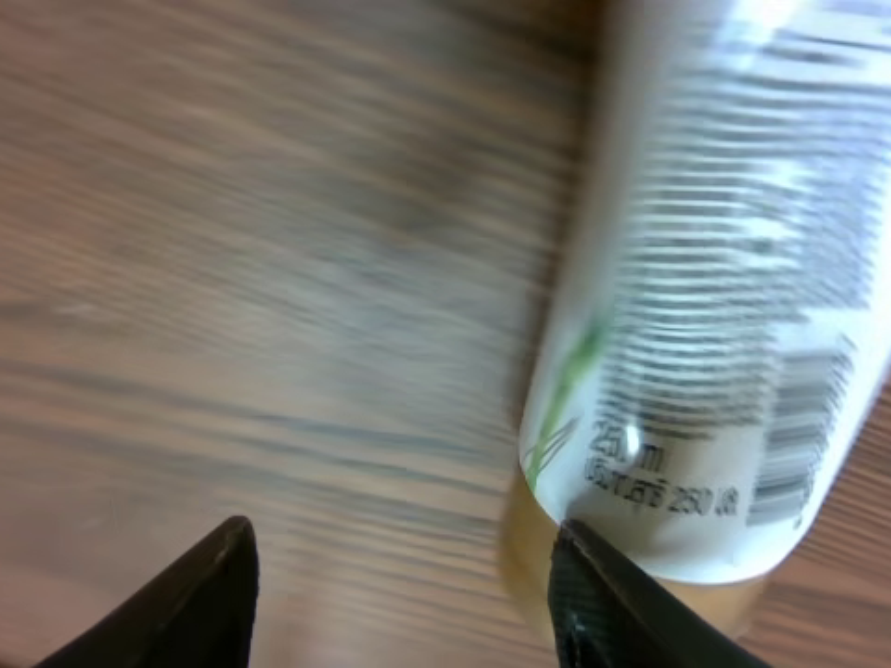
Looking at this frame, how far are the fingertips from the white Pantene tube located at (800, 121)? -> roughly 9.0cm
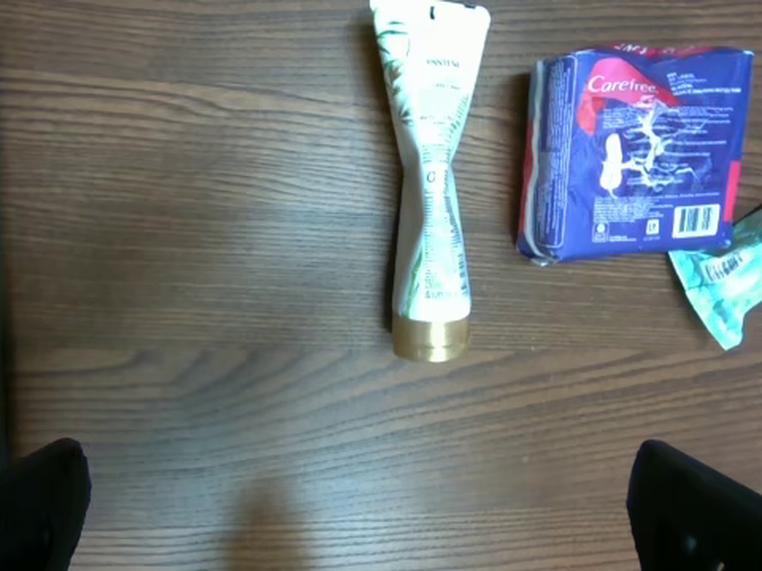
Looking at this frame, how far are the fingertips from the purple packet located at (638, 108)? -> roughly 28.8cm
